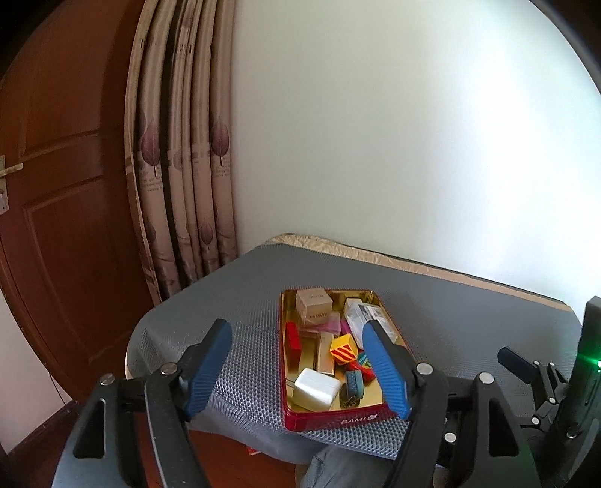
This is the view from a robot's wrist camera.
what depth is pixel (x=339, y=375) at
about 30.4cm
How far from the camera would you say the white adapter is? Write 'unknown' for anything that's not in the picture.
about 23.4cm
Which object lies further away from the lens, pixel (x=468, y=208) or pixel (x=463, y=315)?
pixel (x=468, y=208)
